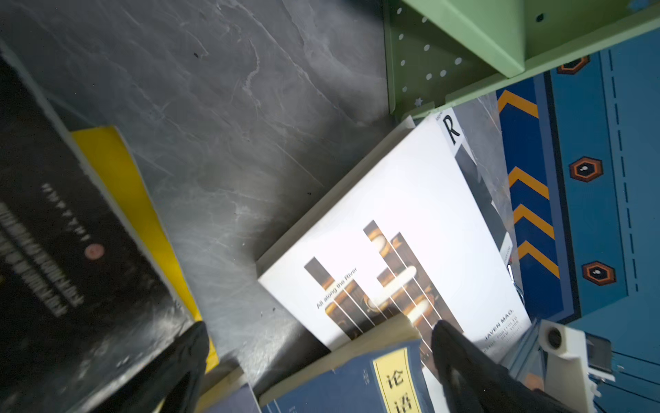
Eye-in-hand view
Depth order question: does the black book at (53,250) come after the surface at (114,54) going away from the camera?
No.
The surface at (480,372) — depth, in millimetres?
The camera is 71 mm from the surface at (480,372).
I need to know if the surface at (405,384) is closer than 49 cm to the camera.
Yes.
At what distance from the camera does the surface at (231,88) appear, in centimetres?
Around 18 cm.
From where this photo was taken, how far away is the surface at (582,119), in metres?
Roughly 0.45 m.
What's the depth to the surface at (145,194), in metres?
Its depth is about 0.13 m.
